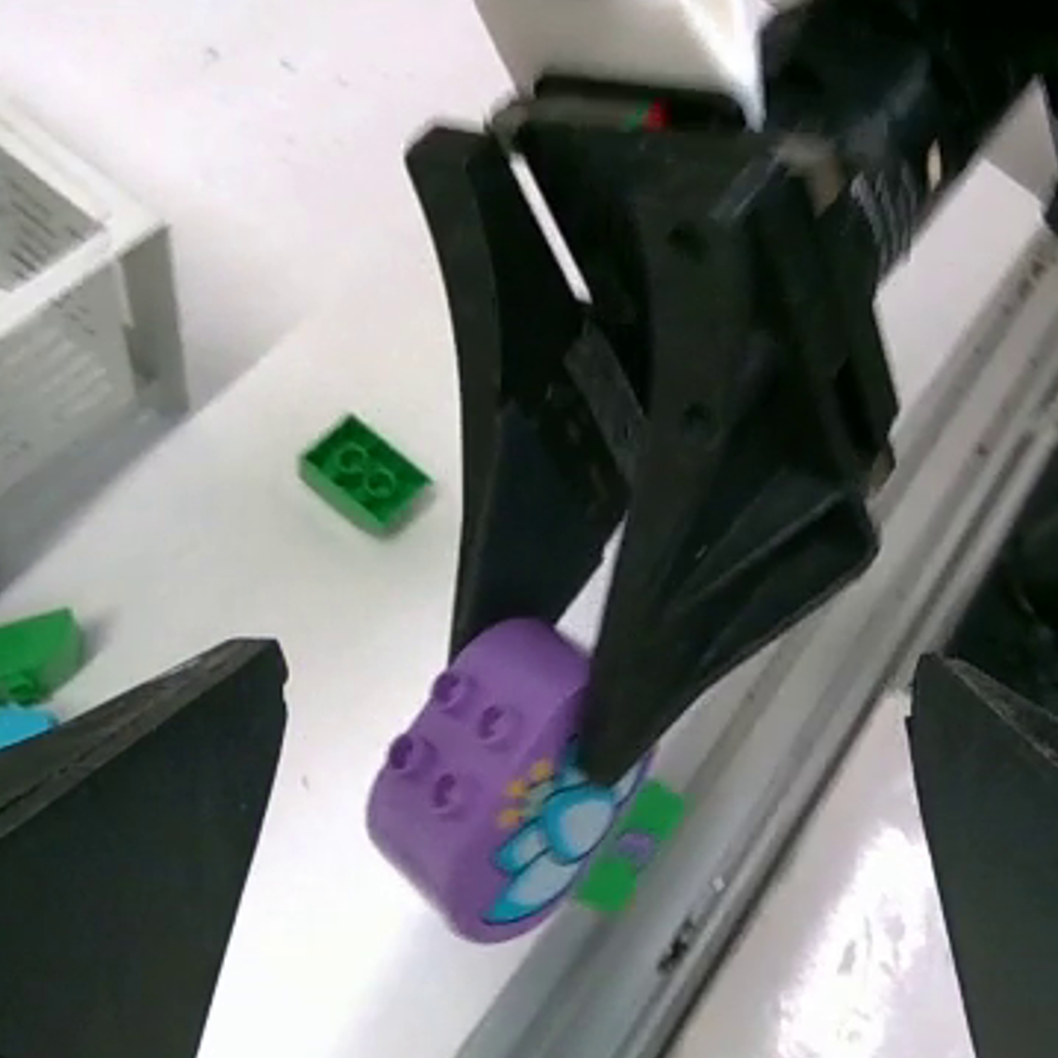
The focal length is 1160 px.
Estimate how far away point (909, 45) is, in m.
0.235
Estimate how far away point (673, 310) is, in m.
0.198
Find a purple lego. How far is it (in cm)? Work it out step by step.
Position in the image: (490, 814)
Edges: (424, 894), (588, 664)
Size in pixels = sqrt((588 - 424)**2 + (894 - 664)**2) = 282 px
Physical size ~ 5.7 cm
Distance from the camera = focal length * physical size / size in pixels = 1160 * 5.7 / 282 = 23.4 cm
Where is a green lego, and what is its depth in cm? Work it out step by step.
Position in the image: (10, 664)
Edges: (3, 627), (22, 704)
Size in pixels = sqrt((22 - 3)**2 + (704 - 627)**2) = 79 px
Physical size ~ 3.0 cm
Distance from the camera = focal length * physical size / size in pixels = 1160 * 3.0 / 79 = 44.1 cm
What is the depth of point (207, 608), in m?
0.470
